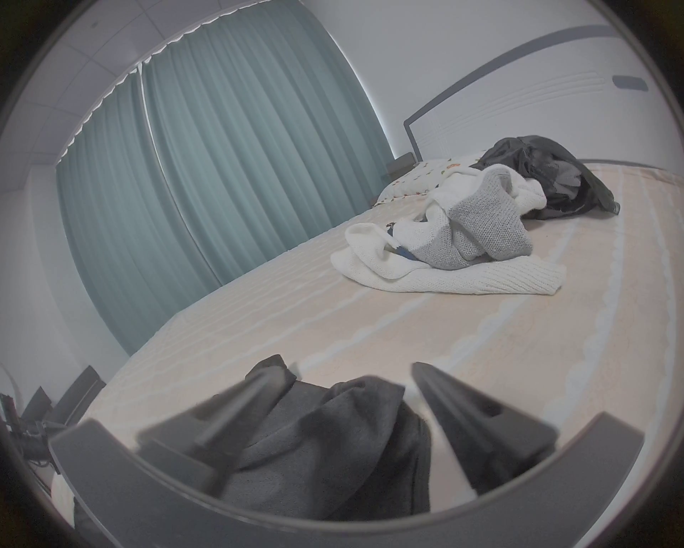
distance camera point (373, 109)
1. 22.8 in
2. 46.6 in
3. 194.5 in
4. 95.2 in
2. 46.6 in
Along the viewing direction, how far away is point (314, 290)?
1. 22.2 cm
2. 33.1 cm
2. 33.1 cm
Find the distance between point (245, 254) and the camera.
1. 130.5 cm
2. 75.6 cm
1. 130.5 cm
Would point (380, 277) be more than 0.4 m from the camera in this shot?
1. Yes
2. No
2. No
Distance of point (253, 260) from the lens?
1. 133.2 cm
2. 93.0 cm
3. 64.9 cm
1. 133.2 cm
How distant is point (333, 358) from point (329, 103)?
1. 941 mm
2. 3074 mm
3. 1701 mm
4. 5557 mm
3. 1701 mm
